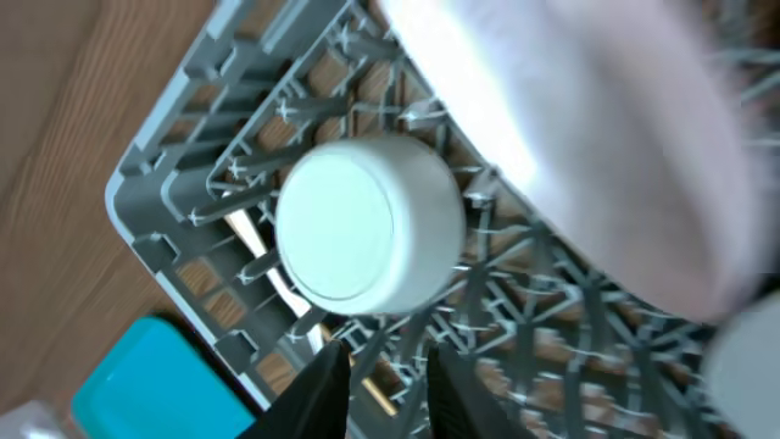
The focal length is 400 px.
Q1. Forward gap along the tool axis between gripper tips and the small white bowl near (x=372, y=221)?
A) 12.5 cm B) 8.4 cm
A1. A)

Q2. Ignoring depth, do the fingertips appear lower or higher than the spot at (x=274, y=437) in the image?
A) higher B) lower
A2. A)

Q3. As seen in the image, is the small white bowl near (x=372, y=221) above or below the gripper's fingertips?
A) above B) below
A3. A)

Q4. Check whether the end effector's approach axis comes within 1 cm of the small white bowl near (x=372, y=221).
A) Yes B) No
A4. B)

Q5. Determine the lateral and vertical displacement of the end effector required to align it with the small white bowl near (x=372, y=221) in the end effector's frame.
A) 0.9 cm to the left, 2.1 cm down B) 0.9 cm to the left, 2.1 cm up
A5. A)

